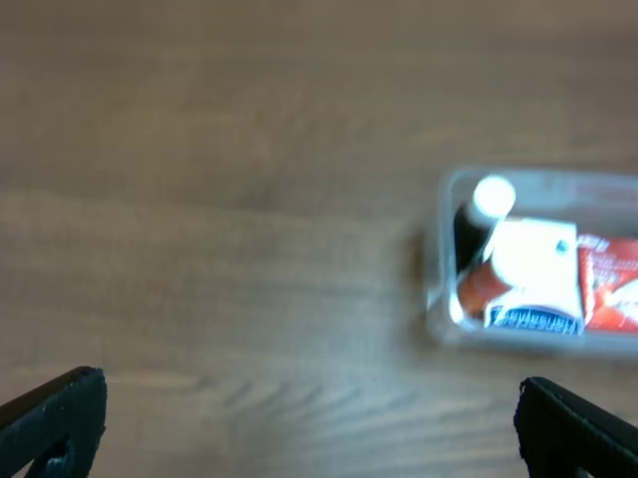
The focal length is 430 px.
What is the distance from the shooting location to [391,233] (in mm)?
427

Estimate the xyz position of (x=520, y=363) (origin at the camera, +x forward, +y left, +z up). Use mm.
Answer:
(383, -178, -110)

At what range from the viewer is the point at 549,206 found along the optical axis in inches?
14.99

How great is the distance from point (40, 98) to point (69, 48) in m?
0.078

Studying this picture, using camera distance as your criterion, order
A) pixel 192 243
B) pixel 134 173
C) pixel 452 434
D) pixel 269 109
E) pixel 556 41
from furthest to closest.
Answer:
pixel 556 41, pixel 269 109, pixel 134 173, pixel 192 243, pixel 452 434

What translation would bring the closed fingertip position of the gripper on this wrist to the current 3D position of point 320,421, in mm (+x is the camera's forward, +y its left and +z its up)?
(264, -4, -119)

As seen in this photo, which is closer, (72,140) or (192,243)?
(192,243)

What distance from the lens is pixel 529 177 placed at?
0.341 meters

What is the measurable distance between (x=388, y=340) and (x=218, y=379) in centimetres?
15.3

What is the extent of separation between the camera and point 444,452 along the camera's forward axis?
13.92 inches

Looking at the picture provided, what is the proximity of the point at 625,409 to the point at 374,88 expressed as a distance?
15.64 inches

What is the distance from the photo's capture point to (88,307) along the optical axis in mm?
389

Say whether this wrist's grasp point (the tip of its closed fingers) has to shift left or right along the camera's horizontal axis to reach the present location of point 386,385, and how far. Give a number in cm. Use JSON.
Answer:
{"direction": "right", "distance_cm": 6.0}

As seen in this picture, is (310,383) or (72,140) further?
(72,140)

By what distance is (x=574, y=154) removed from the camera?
1.545 ft

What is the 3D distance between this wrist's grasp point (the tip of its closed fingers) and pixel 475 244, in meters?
0.285

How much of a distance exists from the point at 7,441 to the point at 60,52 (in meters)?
0.571

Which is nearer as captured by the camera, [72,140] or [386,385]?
[386,385]

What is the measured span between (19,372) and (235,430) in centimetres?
19.6

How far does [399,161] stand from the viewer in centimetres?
46.0

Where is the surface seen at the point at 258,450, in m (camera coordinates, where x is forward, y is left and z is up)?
(0.349, 0.049, -0.173)

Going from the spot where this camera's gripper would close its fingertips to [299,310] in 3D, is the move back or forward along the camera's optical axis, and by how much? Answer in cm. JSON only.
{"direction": "forward", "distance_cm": 29.9}

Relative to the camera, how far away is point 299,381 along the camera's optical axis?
0.371 m

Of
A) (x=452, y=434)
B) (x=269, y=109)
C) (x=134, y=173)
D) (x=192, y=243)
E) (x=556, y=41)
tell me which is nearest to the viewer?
(x=452, y=434)

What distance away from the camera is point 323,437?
354 millimetres

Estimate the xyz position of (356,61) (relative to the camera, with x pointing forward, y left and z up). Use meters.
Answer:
(0.512, -0.045, 0.210)

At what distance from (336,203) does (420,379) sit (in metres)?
0.183
